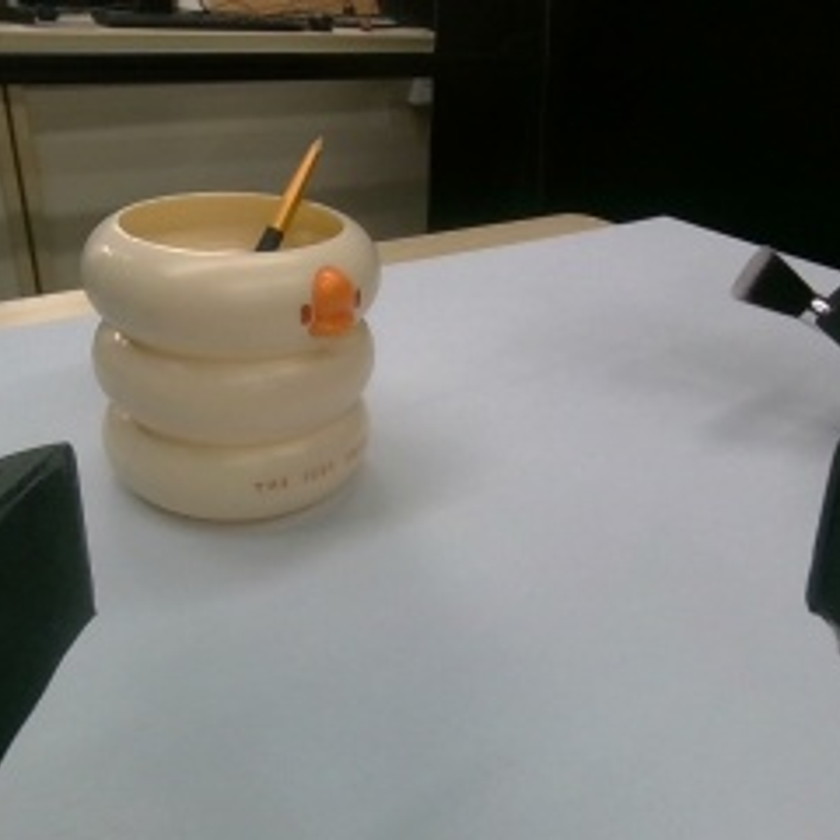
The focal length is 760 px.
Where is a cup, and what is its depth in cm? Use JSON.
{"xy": [232, 351], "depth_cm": 23.7}
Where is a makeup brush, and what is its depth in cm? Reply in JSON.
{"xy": [771, 288], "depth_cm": 33.9}
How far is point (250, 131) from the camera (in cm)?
159.8
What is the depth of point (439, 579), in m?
0.258
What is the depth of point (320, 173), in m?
1.739
